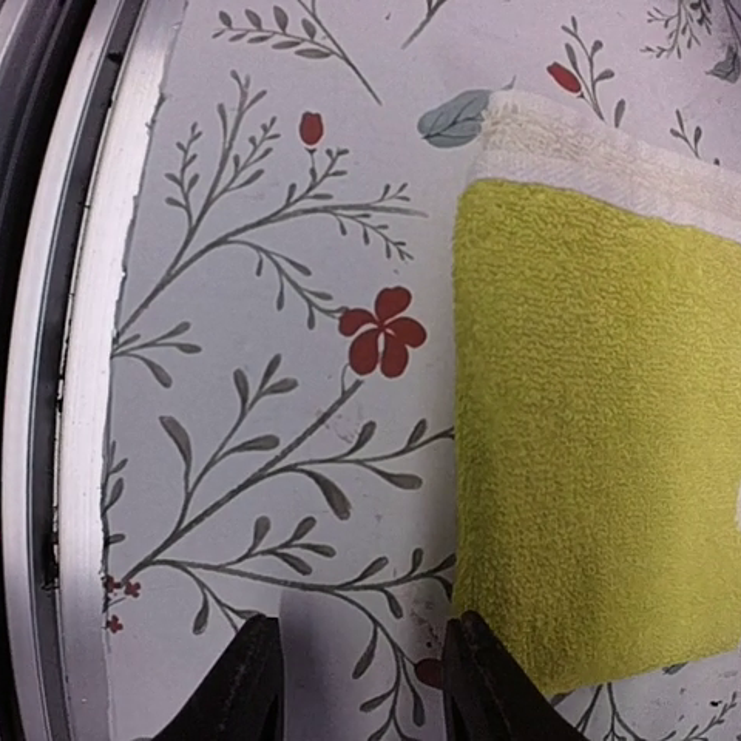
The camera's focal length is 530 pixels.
Centering the tool tip on the towel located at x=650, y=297 calls for a sideways translation of 6.5 centimeters right.
The fingertips would come level with the towel after a forward move of 3.9 centimeters.
The up/down offset of the towel from the tool axis, in the gripper's frame, is 5.7 centimeters up.
